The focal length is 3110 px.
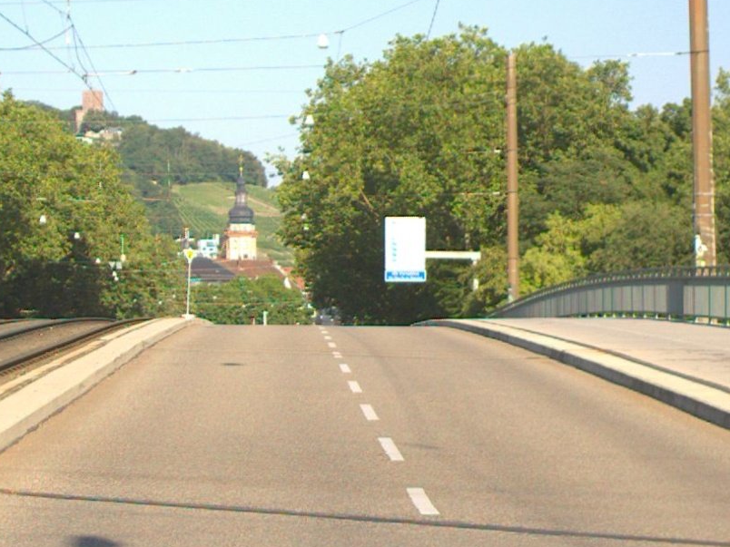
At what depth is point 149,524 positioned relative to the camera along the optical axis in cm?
1885

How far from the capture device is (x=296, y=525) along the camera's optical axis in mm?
19099

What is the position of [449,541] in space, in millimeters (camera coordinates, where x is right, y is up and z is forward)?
(490, -1539, 17995)

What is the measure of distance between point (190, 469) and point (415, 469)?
5.63ft

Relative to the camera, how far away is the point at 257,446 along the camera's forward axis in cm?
2636

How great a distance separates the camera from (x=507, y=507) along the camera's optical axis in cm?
2036

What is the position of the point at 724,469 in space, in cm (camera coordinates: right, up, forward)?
(275, -149, 2392)

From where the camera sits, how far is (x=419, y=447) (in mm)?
26256

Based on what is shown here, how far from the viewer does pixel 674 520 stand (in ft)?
63.9

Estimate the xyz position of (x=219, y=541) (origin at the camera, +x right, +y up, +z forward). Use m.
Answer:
(-0.83, -1.53, 17.80)

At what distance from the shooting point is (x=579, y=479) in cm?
2264

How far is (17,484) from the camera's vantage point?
22.1 metres

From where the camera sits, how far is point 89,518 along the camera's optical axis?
752 inches
